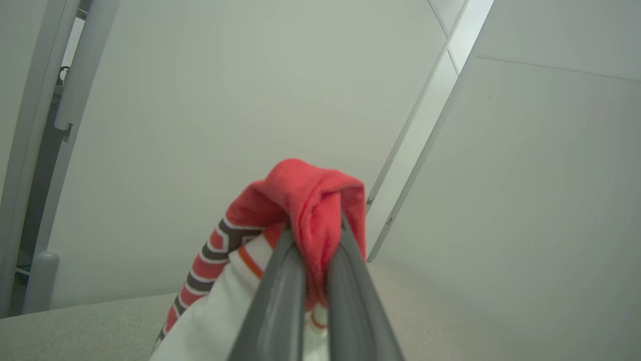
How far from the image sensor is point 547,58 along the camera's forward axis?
2.484ft

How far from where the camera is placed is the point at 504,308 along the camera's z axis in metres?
0.761

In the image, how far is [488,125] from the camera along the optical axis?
2.766ft

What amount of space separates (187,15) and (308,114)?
14.99 inches

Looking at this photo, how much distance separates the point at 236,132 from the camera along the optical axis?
0.607 metres

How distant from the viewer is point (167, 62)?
1.483 feet

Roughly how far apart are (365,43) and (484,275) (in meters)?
0.856

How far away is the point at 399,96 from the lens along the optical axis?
40.83 inches

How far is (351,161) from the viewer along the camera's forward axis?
994 millimetres

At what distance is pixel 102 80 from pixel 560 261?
47.05 inches

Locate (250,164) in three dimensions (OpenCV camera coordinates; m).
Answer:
(-0.188, -0.039, 0.672)

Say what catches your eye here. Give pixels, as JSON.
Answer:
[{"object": "jersey", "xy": [300, 190]}]

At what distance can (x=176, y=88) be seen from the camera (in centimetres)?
48.0

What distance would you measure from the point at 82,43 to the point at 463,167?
1.044 metres

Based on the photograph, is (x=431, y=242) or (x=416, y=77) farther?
(x=416, y=77)

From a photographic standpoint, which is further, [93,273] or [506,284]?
[506,284]

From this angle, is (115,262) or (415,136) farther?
(415,136)

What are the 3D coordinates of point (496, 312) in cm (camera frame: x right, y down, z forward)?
(58.1, 43.7, 77.2)
